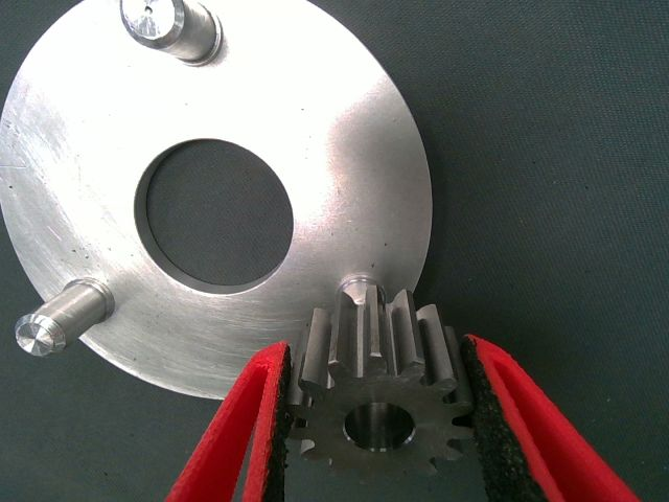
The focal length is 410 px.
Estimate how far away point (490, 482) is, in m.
0.077
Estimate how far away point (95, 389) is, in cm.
16.2
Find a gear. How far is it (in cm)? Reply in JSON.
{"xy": [379, 387], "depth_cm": 8.0}
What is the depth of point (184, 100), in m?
0.117
